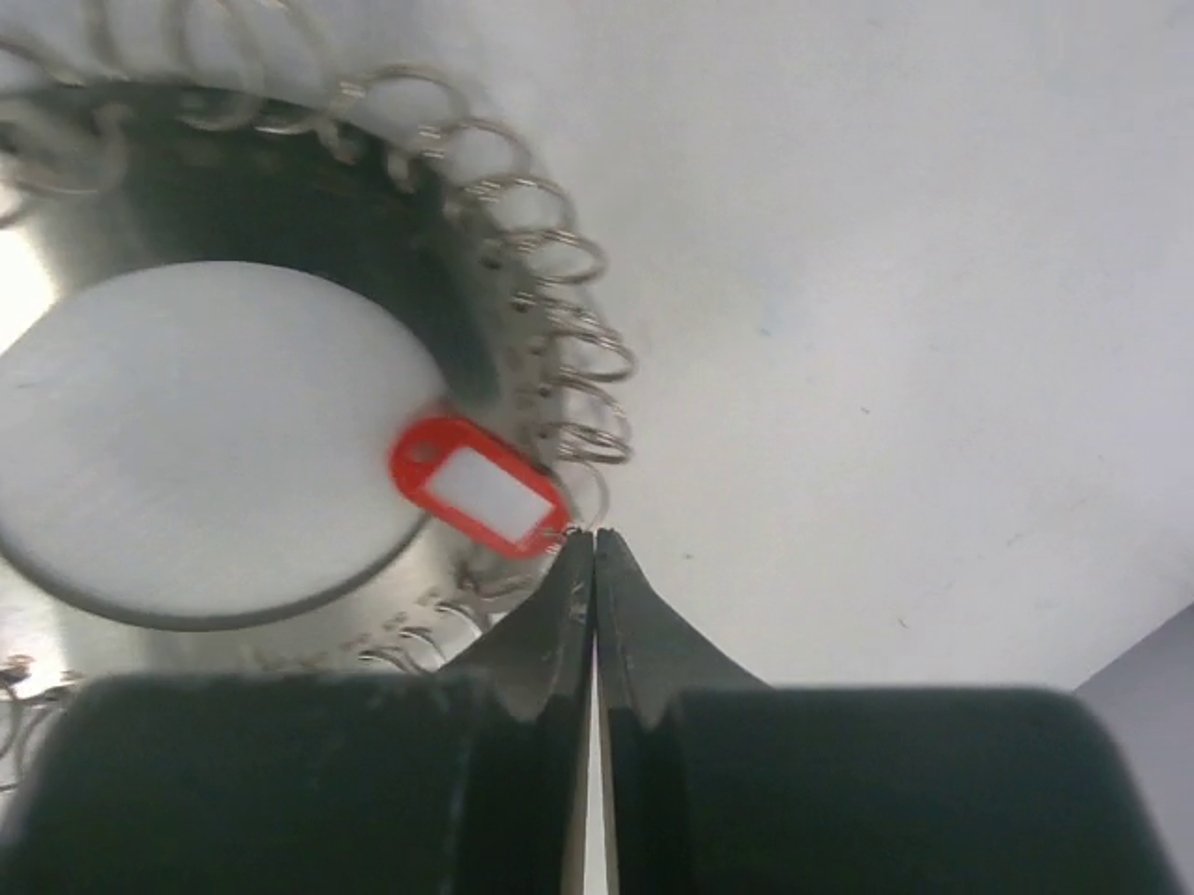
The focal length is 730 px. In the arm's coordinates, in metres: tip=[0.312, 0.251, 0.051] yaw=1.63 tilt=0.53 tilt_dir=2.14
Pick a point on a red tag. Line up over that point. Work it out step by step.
Red tag: at (454, 470)
Where the gripper would land: (538, 468)
Offset right in the picture ≈ -0.019 m
Offset up in the picture ≈ 0.006 m
Picture right, in the arm's axes = (cos(yaw), sin(yaw)) = (cos(1.63), sin(1.63)) = (-0.059, 0.998)
Picture up, in the arm's axes = (-sin(yaw), cos(yaw)) = (-0.998, -0.059)
Move = offset right · picture right + offset up · picture up = -0.019 · (-0.059, 0.998) + 0.006 · (-0.998, -0.059) = (-0.005, -0.019) m
New position = tip + move = (0.312, 0.251) + (-0.005, -0.019) = (0.307, 0.232) m
Length of the move = √((-0.005)² + (-0.019)²) = 0.01965 m
Lined up already (within 0.02 m)? 0.01965 < 0.02, so yes
